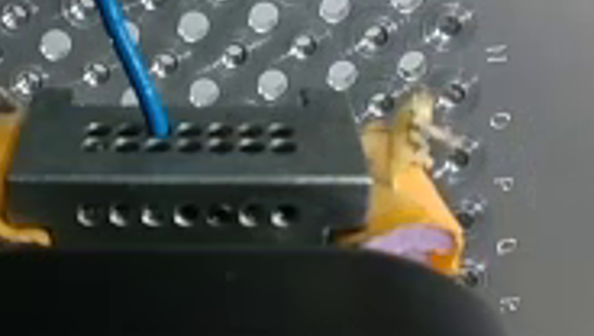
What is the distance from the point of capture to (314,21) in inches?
10.72

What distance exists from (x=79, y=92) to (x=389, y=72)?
0.090 meters

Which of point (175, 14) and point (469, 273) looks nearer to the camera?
point (175, 14)

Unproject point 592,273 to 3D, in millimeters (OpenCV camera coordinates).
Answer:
(88, 31, 309)

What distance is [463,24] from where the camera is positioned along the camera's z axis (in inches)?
10.83

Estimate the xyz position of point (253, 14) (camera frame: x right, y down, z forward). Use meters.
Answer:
(-0.012, -0.043, 0.270)

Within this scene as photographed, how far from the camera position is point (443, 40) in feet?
0.908

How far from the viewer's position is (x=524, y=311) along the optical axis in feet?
1.026

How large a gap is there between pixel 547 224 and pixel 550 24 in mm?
62

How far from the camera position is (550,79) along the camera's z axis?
28.3cm

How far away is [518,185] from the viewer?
296mm

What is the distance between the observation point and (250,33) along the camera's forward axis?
27.2cm

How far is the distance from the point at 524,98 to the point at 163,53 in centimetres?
10.4

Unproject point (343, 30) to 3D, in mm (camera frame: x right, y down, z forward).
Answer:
(13, -39, 274)

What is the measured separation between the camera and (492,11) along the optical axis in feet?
0.900

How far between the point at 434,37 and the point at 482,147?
37 millimetres

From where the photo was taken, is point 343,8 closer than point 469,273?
Yes

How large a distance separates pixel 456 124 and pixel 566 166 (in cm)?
3.5

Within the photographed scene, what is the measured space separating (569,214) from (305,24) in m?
0.099

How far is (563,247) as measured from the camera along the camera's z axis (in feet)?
1.000
